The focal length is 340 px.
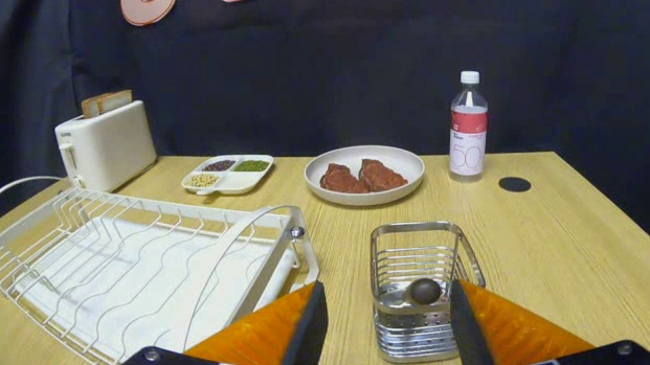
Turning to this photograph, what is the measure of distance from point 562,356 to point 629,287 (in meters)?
0.274

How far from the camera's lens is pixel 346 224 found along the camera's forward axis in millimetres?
430

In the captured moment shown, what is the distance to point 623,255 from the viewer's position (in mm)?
260

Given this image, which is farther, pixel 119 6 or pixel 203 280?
pixel 119 6

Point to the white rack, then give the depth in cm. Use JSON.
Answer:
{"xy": [125, 266], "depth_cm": 34.8}

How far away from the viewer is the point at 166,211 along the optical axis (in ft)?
1.226

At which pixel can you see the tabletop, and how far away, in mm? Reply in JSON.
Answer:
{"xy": [596, 250], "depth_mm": 285}

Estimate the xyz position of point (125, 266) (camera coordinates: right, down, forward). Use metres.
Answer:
(-0.242, 0.118, 0.348)

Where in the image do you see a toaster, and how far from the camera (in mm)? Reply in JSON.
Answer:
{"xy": [105, 143], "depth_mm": 525}

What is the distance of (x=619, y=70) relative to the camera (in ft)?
1.562

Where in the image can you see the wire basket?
[422, 281]

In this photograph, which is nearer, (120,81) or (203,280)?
(203,280)

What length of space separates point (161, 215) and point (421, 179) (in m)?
0.390

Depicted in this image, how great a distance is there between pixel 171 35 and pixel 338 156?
0.534m

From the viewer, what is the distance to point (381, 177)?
517 mm

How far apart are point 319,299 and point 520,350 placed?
0.086m

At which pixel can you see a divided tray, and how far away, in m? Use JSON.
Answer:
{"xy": [228, 174], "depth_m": 0.584}

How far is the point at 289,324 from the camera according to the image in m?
0.117

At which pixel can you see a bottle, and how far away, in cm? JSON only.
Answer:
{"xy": [468, 127], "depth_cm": 46.5}

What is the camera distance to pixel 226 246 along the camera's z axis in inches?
7.79

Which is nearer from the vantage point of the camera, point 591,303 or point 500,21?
point 591,303

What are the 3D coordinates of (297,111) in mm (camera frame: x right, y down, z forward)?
(-60, -168, 704)

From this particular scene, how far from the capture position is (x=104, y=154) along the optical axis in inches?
20.63
